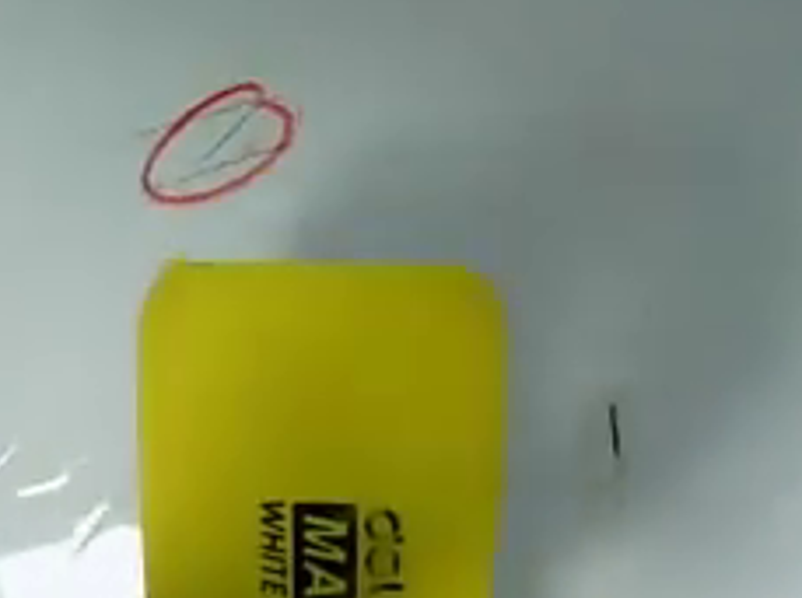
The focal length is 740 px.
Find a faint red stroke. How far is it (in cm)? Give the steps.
Location: (239, 103)
Opposite edges: (145, 194), (285, 101)
Size in the image = sqrt((285 - 145)^2 + (194 - 101)^2) = 168 px
Physical size: about 3.7 cm
Depth = focal length * physical size / size in the image = 740 * 3.7 / 168 = 16.3 cm
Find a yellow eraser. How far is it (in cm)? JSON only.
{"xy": [323, 400], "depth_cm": 9.4}
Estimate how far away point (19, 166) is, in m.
0.158
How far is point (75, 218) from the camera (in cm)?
15.7
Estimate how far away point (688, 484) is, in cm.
14.9
